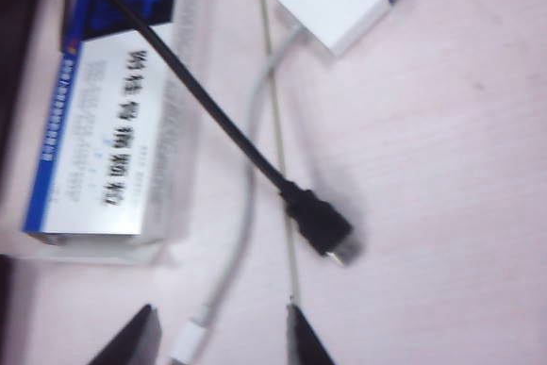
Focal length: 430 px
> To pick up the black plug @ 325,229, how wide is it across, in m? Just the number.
0.019
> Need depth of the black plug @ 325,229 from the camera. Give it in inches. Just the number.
7.7
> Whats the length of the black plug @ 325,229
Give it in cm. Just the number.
4.4
